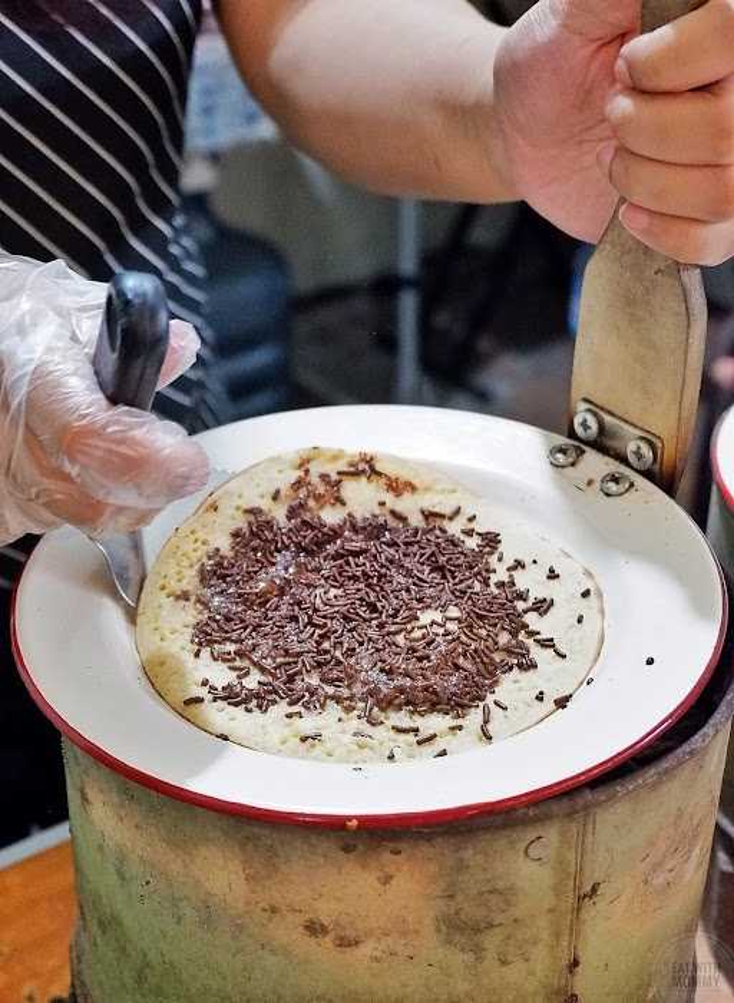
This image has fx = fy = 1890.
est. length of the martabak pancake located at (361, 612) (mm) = 165
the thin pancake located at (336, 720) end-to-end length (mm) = 164
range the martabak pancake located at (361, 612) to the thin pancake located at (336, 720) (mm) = 57
